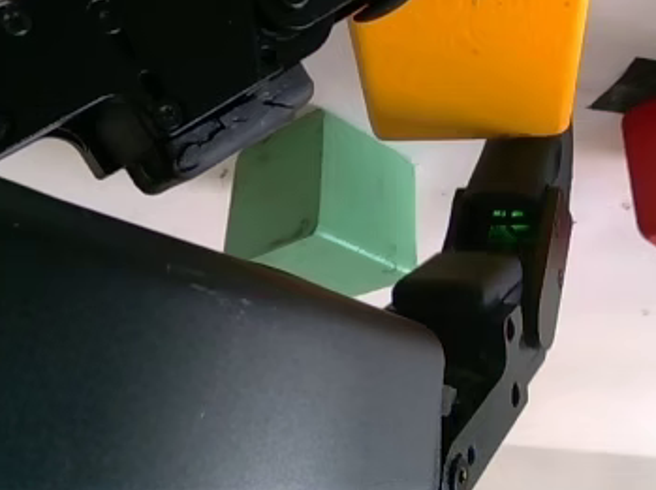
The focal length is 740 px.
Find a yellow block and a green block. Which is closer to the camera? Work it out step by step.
Yellow block: at (476, 59), depth: about 14.7 cm
Green block: at (322, 209), depth: about 23.2 cm
Comparison: 14.7 < 23.2
Closer to the camera: yellow block
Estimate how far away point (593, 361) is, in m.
0.503
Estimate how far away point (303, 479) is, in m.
0.074
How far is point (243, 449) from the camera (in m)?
0.069
